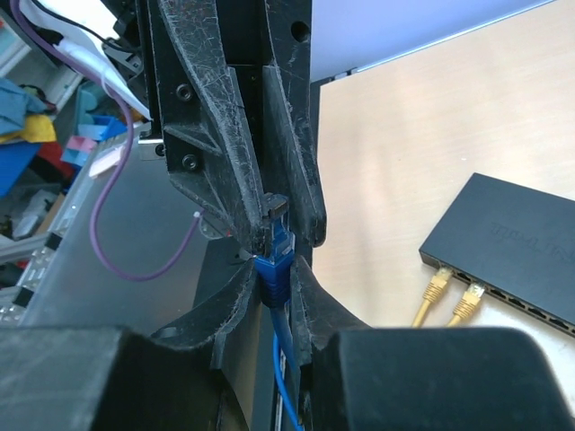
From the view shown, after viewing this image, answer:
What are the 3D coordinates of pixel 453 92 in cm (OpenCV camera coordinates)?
(20.8, -15.9, 44.6)

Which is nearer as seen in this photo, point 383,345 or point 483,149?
point 383,345

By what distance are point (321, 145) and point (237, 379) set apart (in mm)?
454

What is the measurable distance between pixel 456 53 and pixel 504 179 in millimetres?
233

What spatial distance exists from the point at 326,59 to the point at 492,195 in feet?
1.37

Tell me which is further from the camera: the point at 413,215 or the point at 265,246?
the point at 413,215

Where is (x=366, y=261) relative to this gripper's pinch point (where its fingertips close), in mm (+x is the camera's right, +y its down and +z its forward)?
(85, 26, 219)

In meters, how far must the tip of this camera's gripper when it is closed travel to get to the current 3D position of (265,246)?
0.03

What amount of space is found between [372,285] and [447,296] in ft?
0.23

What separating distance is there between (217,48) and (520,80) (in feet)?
1.39

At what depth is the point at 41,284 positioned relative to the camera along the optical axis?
631 mm

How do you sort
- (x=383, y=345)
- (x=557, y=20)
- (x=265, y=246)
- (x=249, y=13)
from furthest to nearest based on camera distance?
(x=557, y=20) > (x=249, y=13) > (x=265, y=246) > (x=383, y=345)

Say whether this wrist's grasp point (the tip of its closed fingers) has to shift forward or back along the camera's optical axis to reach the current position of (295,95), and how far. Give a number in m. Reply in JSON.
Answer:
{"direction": "back", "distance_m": 0.021}

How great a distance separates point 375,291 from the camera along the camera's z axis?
345 mm

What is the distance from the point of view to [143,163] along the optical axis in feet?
2.35

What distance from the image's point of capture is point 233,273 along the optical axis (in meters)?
0.44

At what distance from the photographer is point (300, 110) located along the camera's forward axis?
128 mm

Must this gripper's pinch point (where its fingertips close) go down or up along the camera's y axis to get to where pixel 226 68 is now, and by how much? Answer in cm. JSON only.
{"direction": "up", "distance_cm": 7.0}

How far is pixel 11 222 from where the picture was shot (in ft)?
7.04

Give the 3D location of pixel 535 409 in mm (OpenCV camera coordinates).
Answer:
(21, 16, 30)

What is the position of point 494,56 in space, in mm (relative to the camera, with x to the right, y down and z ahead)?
(264, -208, 451)

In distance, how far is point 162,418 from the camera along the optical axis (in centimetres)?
4.1

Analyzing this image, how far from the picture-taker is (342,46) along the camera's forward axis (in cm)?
60.3

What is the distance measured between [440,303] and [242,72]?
10.48 inches

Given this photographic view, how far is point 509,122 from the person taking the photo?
38.4 cm

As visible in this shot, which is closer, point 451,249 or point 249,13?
point 249,13

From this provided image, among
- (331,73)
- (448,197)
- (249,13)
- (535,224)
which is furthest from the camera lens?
(331,73)
